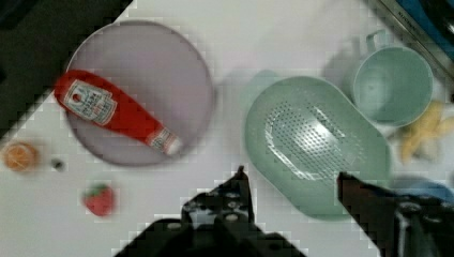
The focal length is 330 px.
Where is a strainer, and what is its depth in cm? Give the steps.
Position in the image: (316, 141)
Edges: (273, 185), (354, 108)
Apparent span = sqrt((354 - 273)^2 + (185 - 108)^2) = 112 px
Actual span ≈ 17.9 cm
Depth = focal length * actual span / apparent span = 330 * 17.9 / 112 = 52.7 cm
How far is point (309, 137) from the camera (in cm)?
55.5
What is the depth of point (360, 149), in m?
0.543
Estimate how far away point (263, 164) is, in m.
0.546
